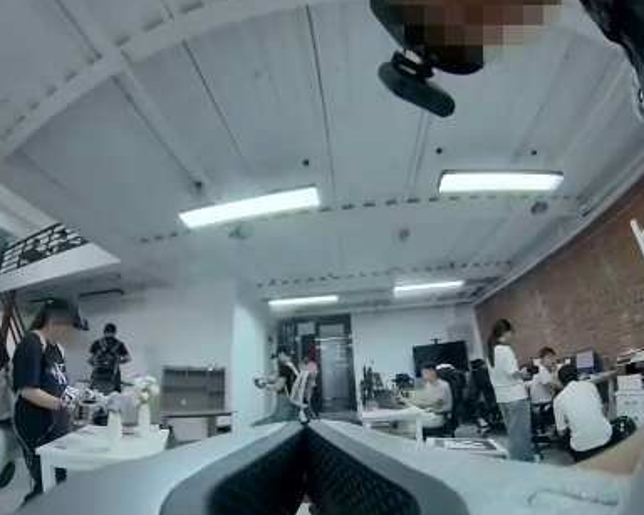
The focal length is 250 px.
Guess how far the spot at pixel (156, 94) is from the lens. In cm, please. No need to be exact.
The depth at the spot at pixel (156, 94) is 145 cm.
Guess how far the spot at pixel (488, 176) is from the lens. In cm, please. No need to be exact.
The depth at the spot at pixel (488, 176) is 190 cm.
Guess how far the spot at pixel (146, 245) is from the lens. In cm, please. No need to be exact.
The depth at the spot at pixel (146, 245) is 306 cm.
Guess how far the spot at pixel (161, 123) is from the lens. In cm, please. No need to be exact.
The depth at the spot at pixel (161, 123) is 154 cm.
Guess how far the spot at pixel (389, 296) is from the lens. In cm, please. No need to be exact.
The depth at the spot at pixel (389, 296) is 538 cm.
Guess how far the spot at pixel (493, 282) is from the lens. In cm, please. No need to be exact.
The depth at the spot at pixel (493, 282) is 482 cm.
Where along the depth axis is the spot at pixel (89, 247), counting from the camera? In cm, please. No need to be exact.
The camera sees the spot at pixel (89, 247) at a depth of 321 cm.
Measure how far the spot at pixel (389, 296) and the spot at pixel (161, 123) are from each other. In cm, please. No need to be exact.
The Euclidean distance from the spot at pixel (389, 296) to the spot at pixel (161, 123) measures 497 cm.
